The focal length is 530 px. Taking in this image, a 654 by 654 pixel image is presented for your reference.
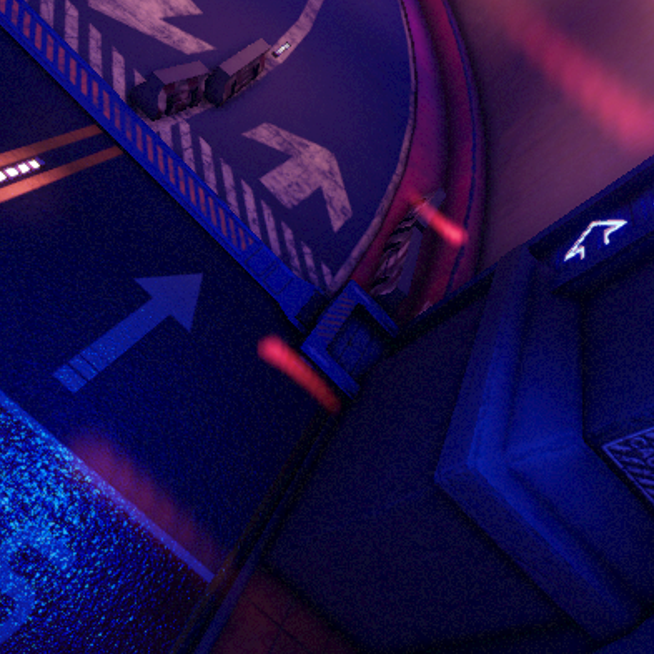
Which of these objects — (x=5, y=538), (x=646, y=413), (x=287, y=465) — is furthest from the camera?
(x=287, y=465)

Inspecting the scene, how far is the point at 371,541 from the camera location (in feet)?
20.0

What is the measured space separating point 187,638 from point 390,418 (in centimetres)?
345

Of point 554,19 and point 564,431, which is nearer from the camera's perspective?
point 564,431

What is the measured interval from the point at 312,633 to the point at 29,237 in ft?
21.3

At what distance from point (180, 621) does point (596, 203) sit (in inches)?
315

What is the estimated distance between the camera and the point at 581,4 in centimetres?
1724

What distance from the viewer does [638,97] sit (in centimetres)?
1153

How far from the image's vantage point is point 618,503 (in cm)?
482

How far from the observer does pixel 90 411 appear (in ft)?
23.2

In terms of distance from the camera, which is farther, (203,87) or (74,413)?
(203,87)

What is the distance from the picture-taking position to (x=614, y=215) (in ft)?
24.7

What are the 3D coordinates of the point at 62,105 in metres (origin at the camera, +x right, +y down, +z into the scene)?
(-4.35, -3.72, 9.06)

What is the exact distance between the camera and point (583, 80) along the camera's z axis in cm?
1459

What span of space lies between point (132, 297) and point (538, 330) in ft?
18.9

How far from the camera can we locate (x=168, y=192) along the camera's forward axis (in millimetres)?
9511

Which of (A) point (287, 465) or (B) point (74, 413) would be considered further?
(A) point (287, 465)

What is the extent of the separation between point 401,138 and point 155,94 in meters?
9.44

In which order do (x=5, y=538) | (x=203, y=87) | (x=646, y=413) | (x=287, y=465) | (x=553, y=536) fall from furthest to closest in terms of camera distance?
(x=203, y=87)
(x=287, y=465)
(x=5, y=538)
(x=553, y=536)
(x=646, y=413)

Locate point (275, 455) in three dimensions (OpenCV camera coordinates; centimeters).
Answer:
(-74, 191, 842)

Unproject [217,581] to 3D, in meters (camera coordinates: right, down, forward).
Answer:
(-1.31, 3.12, 7.06)

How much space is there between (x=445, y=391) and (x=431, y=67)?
67.5 ft

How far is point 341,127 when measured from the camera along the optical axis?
14875 millimetres
